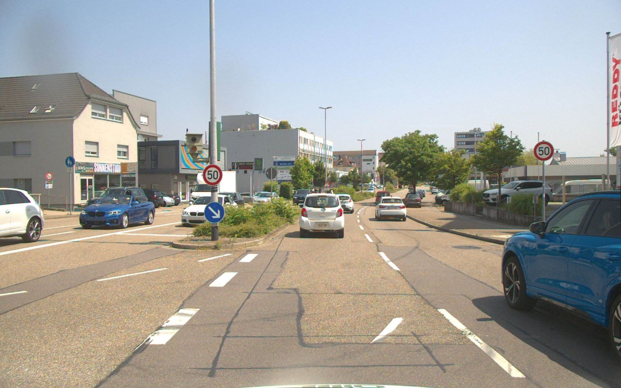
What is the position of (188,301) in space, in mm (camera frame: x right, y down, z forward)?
(-1798, 1484, 7363)

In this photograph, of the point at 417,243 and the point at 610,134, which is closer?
the point at 417,243

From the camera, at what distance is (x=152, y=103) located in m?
73.4

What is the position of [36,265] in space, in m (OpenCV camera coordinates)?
(-5.85, 1.49, 10.94)

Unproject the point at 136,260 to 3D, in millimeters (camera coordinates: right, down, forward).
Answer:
(-4117, 1529, 11966)

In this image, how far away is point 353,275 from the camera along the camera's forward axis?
33.1 ft

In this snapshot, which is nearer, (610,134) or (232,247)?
(232,247)

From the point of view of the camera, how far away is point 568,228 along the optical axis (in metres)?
6.02

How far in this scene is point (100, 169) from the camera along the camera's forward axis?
49.3 m

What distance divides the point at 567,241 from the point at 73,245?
13424 millimetres

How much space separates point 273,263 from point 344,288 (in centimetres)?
350

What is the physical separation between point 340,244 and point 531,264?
9789 millimetres

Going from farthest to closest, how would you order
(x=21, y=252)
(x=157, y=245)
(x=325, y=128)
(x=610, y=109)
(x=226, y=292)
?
1. (x=325, y=128)
2. (x=610, y=109)
3. (x=157, y=245)
4. (x=21, y=252)
5. (x=226, y=292)

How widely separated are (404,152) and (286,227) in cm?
4145

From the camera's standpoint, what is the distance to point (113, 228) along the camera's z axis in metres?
21.7

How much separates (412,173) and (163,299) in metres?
56.2

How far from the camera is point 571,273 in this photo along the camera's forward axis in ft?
19.2

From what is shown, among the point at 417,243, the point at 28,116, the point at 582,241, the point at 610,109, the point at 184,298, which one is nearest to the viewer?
the point at 582,241

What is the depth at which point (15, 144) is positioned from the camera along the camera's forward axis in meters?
47.5

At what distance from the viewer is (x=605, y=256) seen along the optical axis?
5193 millimetres

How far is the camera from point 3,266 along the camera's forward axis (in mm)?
10683

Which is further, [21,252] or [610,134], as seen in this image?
[610,134]

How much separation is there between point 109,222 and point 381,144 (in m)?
55.0
